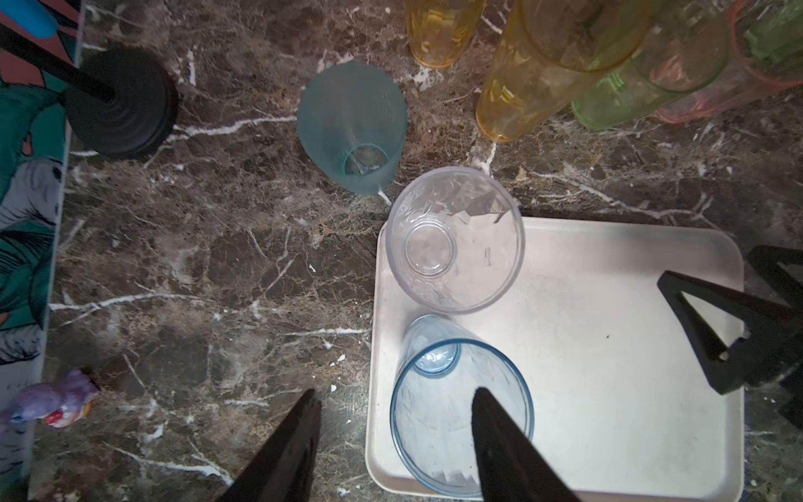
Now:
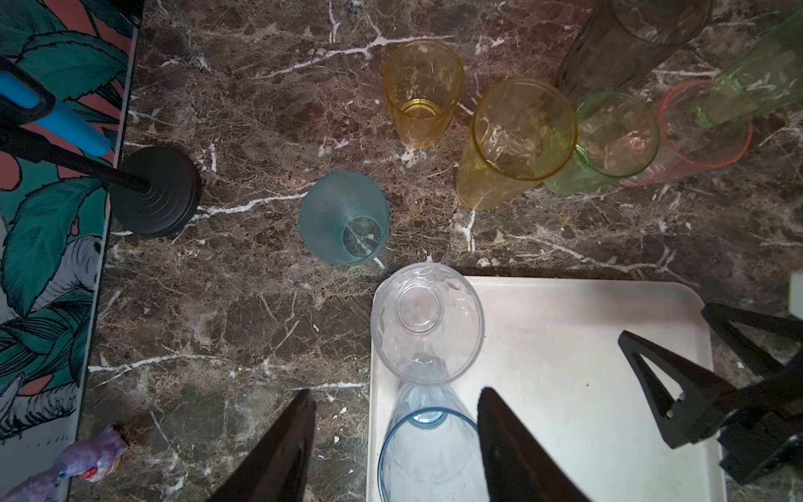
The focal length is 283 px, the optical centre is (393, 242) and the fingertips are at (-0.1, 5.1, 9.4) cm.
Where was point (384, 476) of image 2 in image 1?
[396, 417]
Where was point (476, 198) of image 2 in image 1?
[498, 126]
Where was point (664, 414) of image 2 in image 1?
[715, 357]
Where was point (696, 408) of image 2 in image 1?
[764, 346]
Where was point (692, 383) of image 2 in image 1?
[765, 317]
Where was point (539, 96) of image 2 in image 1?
out of view
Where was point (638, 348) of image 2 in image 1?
[684, 287]
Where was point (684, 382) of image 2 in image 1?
[752, 317]
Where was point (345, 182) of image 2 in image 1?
[353, 76]
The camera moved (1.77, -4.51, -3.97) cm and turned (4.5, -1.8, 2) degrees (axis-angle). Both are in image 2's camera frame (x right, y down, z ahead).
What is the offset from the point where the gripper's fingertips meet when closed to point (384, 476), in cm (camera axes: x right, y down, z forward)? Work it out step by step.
Match in image 1: (396, 417)
Lens distortion: small
Without the rotation = (396, 417) rotated by (-4.5, 1.8, -2) degrees = (412, 449)
Disparity in x = 412 − 384 = 28 px
Pixels from centre = 412 − 393 = 19 px
Depth = (focal length × move right − pixels from centre × move ahead) / disparity = (283 × 1.77 − 19 × (-3.97)) / 28 = (500.91 − (-75.43)) / 28 = 576.34 / 28 = 20.6 cm
Right of the camera ≈ -0.6 cm
Down from the camera ≈ 16.0 cm
From the fingertips = (right, down, depth) − fingertips = (-0.6, 16.0, 20.6) − (-0.1, 5.1, 9.4) = (-0.5, 10.9, 11.2) cm
Between the fingers? no
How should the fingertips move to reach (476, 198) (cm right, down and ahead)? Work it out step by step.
Match in image 1: (498, 126)
Lens distortion: small
Without the rotation = (498, 126) rotated by (-4.5, 1.8, -2) degrees = (501, 146)
Disparity in y = 146 − 198 = -52 px
Pixels from centre = 146 − 242 = -96 px
Depth = (focal length × move down − pixels from centre × move ahead) / disparity = (283 × (-4.51) − (-96) × (-3.97)) / (-52) = (-1276.33 − 381.12) / (-52) = -1657.45 / (-52) = 31.9 cm
Right of the camera ≈ 9.4 cm
Down from the camera ≈ -4.7 cm
From the fingertips = (right, down, depth) − fingertips = (9.4, -4.7, 31.9) − (-0.1, 5.1, 9.4) = (9.5, -9.8, 22.5) cm
Between the fingers? no
